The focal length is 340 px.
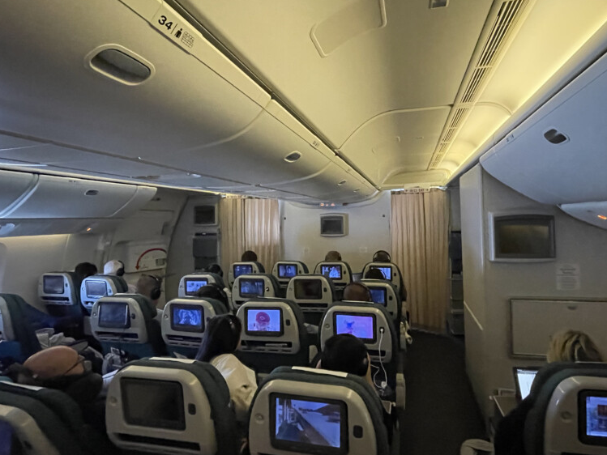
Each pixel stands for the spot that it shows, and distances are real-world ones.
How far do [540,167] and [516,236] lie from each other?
1.42 meters

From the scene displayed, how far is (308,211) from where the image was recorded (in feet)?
29.2

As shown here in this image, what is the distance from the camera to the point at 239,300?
18.7 feet

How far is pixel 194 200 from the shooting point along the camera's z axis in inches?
370

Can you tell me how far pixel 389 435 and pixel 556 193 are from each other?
240cm

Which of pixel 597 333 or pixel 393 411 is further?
pixel 597 333

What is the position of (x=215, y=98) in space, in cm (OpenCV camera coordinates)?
(-35, -54, 143)

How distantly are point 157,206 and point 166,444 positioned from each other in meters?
7.17

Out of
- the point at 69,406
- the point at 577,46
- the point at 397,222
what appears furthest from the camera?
the point at 397,222

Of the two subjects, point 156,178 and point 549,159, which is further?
point 156,178

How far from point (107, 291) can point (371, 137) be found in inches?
189

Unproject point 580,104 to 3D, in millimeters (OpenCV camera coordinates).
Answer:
(1233, -547, 1391)

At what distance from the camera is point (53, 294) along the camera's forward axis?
6.47 m

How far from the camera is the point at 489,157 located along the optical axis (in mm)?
3104

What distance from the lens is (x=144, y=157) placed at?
96.4 inches

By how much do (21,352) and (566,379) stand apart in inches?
224

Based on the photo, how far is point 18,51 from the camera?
0.95 meters

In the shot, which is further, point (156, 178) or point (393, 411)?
point (156, 178)

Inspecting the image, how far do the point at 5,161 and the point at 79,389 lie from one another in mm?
1820

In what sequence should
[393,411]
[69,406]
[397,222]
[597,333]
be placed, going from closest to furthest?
1. [69,406]
2. [393,411]
3. [597,333]
4. [397,222]

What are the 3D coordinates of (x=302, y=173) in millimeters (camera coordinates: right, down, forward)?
(11, -578, 3595)

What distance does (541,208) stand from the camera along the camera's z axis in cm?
352

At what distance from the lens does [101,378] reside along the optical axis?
2.69 meters
